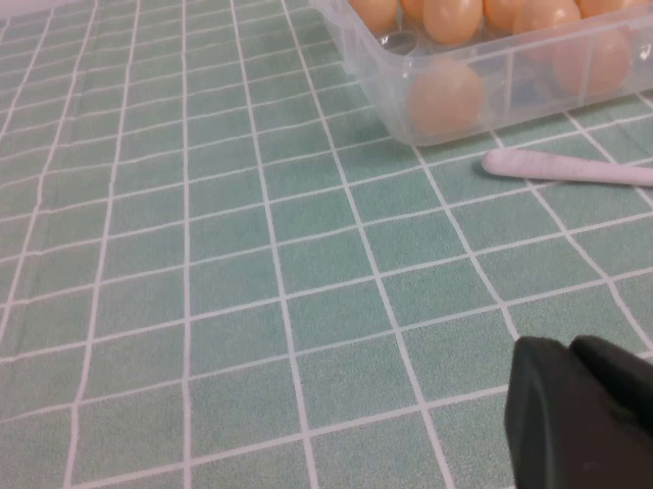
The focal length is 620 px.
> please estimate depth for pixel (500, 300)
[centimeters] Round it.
Maybe 28 cm.
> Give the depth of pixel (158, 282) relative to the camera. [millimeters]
324 mm, roughly.
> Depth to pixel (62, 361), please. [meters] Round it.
0.29 m or so.
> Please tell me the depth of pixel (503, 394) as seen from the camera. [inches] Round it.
About 10 in.
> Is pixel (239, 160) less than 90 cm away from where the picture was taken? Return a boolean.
True
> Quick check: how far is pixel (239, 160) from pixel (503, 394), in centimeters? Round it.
Around 23 cm, point to point.
